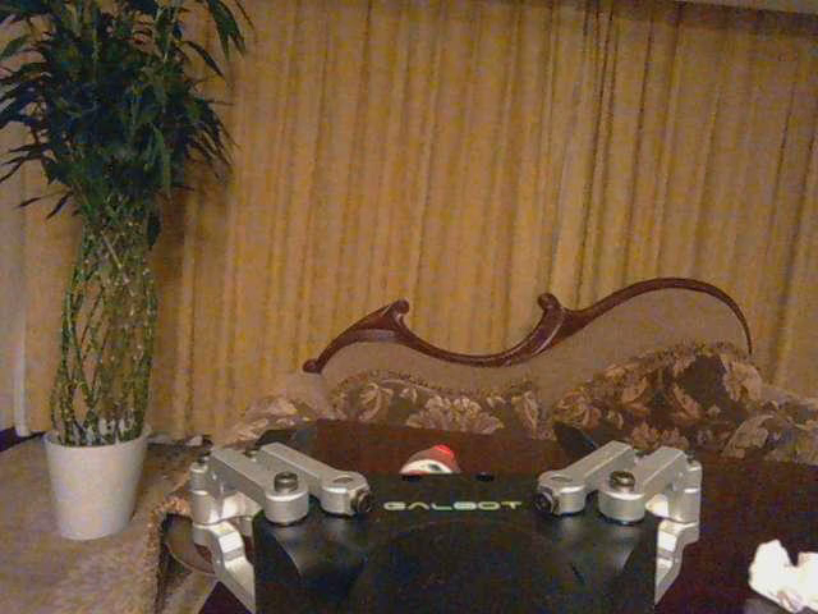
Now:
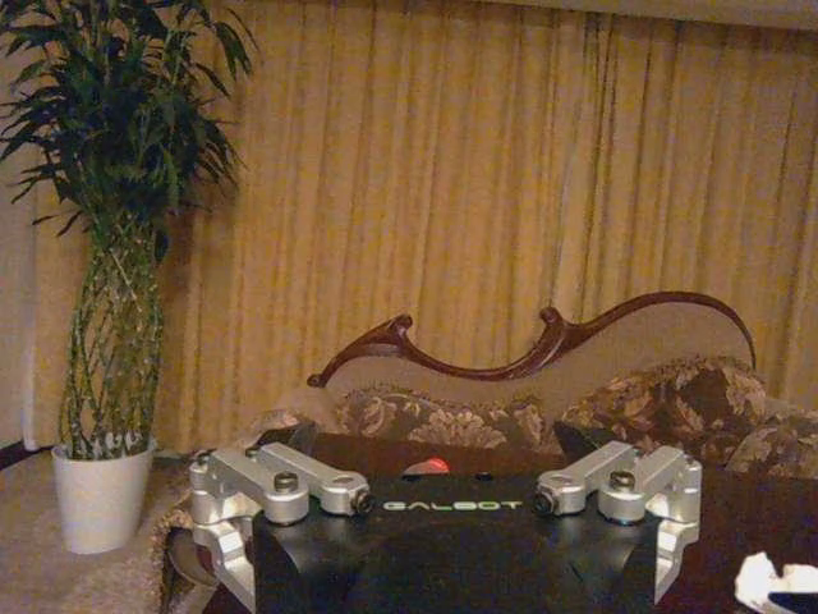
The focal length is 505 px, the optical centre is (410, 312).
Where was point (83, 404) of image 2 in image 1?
[75, 390]
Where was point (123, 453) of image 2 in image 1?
[116, 439]
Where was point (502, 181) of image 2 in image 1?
[500, 165]
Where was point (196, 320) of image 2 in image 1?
[189, 305]
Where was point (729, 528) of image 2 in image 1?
[736, 515]
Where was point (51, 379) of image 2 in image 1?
[43, 364]
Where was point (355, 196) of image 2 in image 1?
[351, 180]
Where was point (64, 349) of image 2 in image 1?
[55, 334]
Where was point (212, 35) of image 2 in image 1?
[204, 11]
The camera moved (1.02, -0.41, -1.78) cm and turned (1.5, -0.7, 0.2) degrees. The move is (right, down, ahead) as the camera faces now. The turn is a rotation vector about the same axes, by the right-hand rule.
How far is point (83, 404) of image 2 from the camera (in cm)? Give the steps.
Match in image 1: (75, 390)
Lens distortion: small
Corrected for the turn = (75, 390) rotated by (-1.5, 0.7, -0.2) degrees = (83, 404)
Disparity in x = 83 - 83 = 0 px, too small to triangulate
Estimated depth ≈ 179.8 cm
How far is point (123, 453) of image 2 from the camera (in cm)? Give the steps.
Match in image 1: (116, 439)
Lens distortion: small
Corrected for the turn = (116, 439) rotated by (-1.5, 0.7, -0.2) degrees = (123, 453)
Disparity in x = 123 - 123 = 0 px, too small to triangulate
Estimated depth ≈ 179.2 cm
